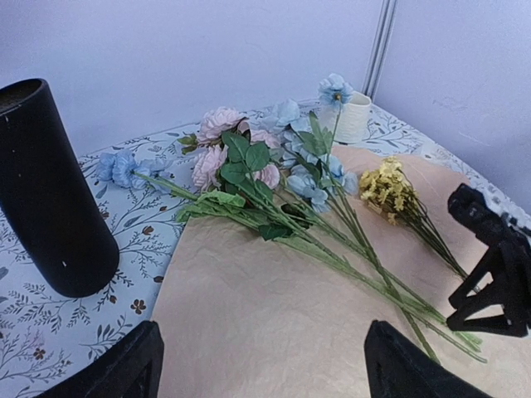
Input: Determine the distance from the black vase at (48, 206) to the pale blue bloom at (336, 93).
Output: Roughly 16.5 inches
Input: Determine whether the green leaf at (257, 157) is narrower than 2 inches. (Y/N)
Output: Y
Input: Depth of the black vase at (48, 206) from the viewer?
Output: Roughly 7.1 inches
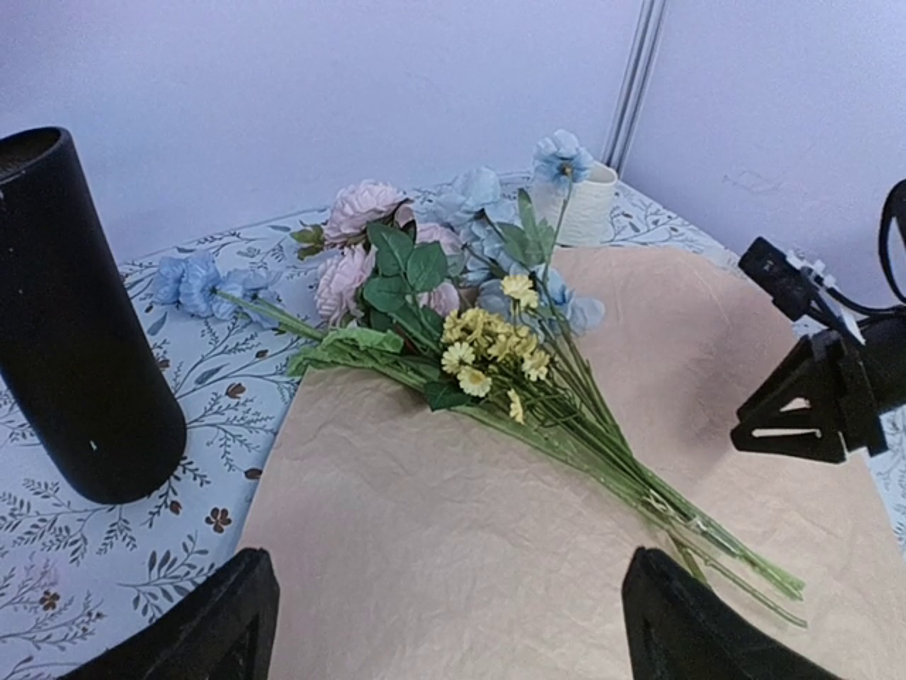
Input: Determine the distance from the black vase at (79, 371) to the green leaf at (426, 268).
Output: Roughly 9.7 inches
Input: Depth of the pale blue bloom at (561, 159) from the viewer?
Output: Roughly 17.0 inches
